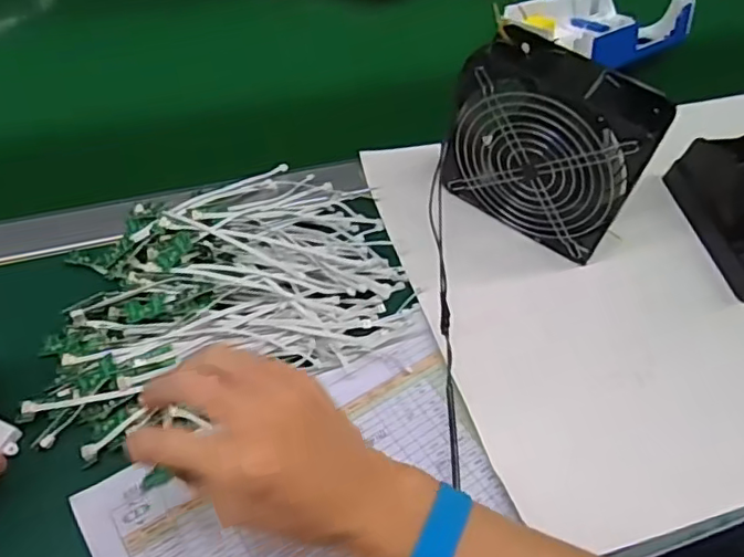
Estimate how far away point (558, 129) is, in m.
0.50
